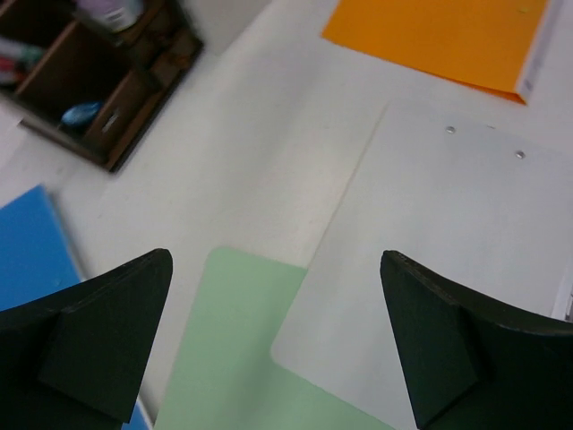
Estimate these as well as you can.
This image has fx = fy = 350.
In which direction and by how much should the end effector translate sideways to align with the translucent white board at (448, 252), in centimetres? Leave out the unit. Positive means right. 16.0
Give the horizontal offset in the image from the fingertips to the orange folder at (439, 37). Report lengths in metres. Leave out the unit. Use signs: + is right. 0.184
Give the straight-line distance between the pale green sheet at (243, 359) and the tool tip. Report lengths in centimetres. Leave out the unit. 21.4
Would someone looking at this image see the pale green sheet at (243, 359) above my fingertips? No
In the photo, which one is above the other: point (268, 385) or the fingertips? The fingertips
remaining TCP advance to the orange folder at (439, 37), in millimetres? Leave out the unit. 344
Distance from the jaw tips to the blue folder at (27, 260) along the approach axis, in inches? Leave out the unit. 4.6
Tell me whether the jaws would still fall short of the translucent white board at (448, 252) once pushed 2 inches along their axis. Yes
